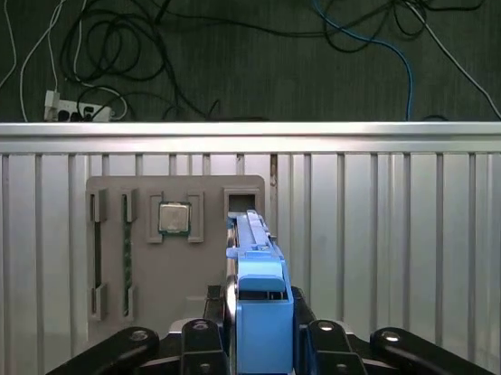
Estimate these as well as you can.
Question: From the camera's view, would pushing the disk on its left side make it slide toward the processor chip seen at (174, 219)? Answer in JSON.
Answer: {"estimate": "no"}

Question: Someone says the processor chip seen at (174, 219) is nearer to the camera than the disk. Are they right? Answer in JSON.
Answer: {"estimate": "no"}

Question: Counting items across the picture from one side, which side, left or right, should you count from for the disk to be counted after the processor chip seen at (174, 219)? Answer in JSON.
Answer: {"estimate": "left"}

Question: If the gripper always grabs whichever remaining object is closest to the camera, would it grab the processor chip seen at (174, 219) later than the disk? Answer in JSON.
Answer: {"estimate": "yes"}

